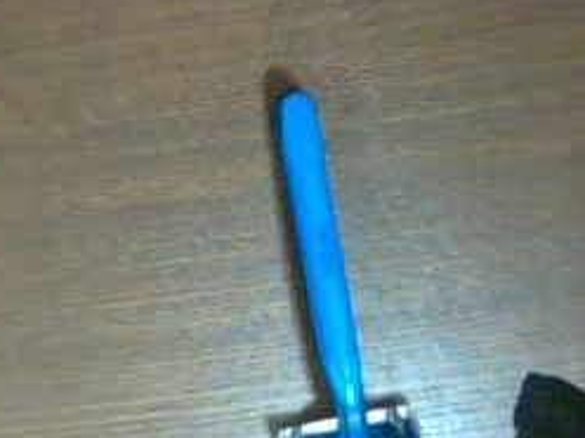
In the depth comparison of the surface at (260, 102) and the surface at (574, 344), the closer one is the surface at (260, 102).
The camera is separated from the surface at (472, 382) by 26.5 centimeters.
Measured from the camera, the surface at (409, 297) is 25.5 centimeters away.
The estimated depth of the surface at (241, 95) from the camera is 23.2 centimeters.
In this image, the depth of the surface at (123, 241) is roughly 23.3 centimeters.
